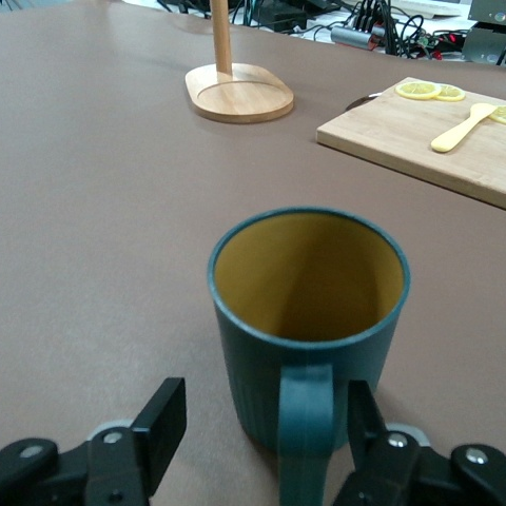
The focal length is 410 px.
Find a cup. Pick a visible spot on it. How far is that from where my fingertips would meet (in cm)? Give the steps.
Where the fingertips would meet: at (266, 412), depth ≈ 16.4 cm
Cup: at (308, 281), depth ≈ 21.9 cm
Ahead = object depth - fingertip depth = 21.9 - 16.4 = 5.5 cm
Right of the fingertips ≈ 1.9 cm
Down from the fingertips ≈ -4.9 cm
Straight-line distance = √(ahead² + right² + down²) = √(5.5² + 1.9² + (-4.9)²) = 7.6 cm
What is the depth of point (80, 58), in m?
0.705
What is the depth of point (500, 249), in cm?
32.7
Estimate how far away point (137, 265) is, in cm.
30.5
